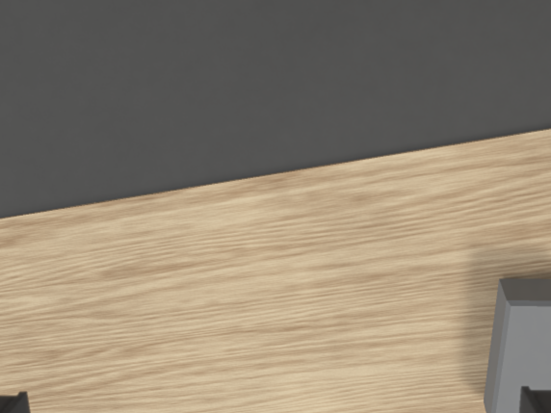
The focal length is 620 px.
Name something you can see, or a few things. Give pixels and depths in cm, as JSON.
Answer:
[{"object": "block", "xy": [530, 343], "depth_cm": 22.7}]

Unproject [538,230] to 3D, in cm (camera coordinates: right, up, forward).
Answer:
(9.8, -0.9, 22.3)

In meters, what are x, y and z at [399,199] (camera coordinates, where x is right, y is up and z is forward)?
(0.046, 0.002, 0.224)

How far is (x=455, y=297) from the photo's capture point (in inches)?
9.51

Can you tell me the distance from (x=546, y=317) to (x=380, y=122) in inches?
3.72

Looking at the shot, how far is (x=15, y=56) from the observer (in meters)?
0.218

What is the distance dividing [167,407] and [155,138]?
133mm

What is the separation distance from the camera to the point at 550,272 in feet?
0.757

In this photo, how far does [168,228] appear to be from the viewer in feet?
0.795

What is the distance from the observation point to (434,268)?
0.236 meters

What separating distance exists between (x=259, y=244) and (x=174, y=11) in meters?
0.091

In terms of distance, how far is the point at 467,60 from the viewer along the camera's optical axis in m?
0.199

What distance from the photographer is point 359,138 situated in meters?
0.216

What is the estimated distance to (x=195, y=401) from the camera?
285 mm
